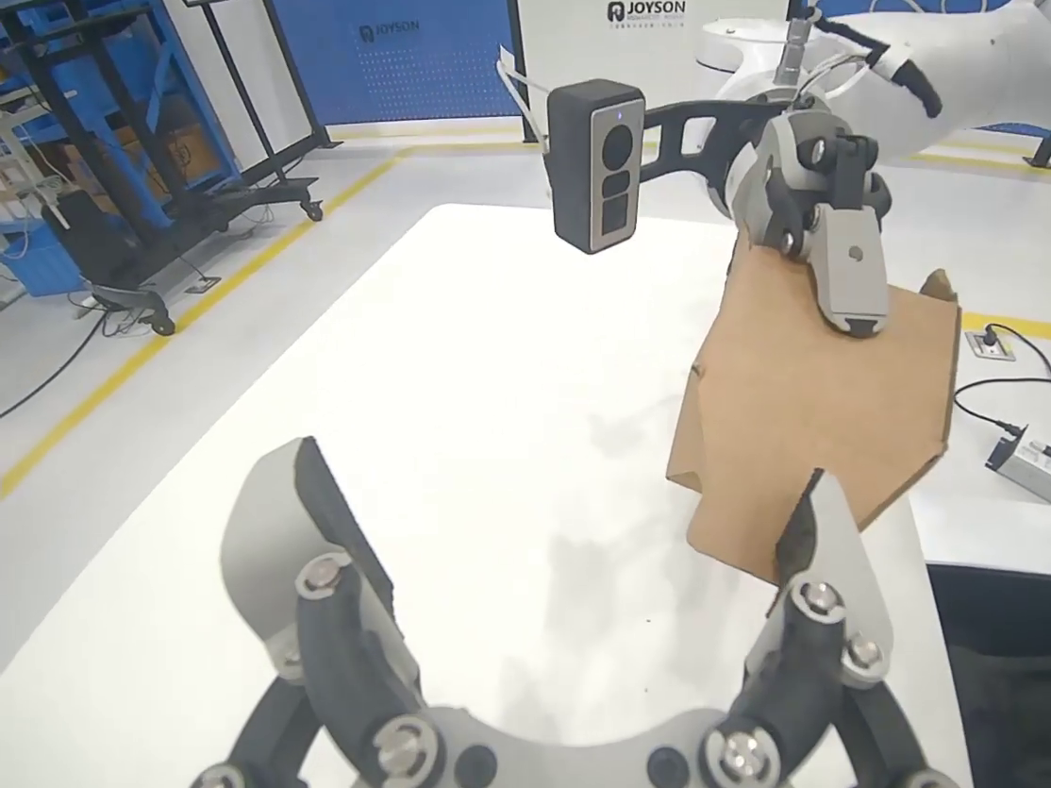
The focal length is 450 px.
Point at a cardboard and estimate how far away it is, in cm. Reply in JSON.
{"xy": [781, 396], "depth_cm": 14.9}
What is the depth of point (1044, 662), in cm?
52.7
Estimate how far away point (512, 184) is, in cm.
235.7
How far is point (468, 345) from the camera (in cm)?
47.4
